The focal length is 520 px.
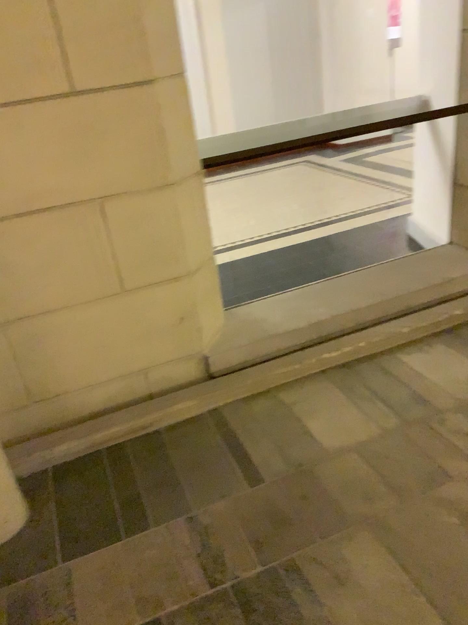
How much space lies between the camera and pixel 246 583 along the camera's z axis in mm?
1497

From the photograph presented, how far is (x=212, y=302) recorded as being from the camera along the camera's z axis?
2.43 metres

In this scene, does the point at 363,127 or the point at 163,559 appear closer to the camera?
the point at 163,559

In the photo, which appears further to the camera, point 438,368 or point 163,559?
point 438,368

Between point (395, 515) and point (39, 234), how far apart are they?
1608 millimetres

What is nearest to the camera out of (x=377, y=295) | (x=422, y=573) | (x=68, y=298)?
(x=422, y=573)

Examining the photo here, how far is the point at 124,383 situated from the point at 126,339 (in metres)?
0.22

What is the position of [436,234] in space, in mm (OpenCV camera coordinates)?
(1332, -466, 3395)

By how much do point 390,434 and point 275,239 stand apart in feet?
7.65

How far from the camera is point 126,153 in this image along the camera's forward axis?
1.99m

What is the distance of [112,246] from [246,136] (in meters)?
1.16

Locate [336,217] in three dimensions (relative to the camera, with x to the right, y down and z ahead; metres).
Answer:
(0.88, -0.75, 4.39)

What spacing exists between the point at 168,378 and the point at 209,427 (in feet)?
1.25

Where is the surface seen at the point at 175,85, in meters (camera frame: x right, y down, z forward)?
(-0.22, -0.84, 1.99)

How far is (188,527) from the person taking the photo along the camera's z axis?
1704 mm

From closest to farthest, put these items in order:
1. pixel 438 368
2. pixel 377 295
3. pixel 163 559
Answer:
pixel 163 559
pixel 438 368
pixel 377 295

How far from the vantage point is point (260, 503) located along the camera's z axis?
175 cm

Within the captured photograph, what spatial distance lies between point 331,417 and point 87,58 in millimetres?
1627

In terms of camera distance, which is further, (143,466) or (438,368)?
(438,368)

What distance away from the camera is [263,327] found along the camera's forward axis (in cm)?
257

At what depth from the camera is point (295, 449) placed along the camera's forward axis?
1.97 meters

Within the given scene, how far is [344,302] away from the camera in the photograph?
271cm

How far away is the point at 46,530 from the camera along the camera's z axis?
1.76 metres
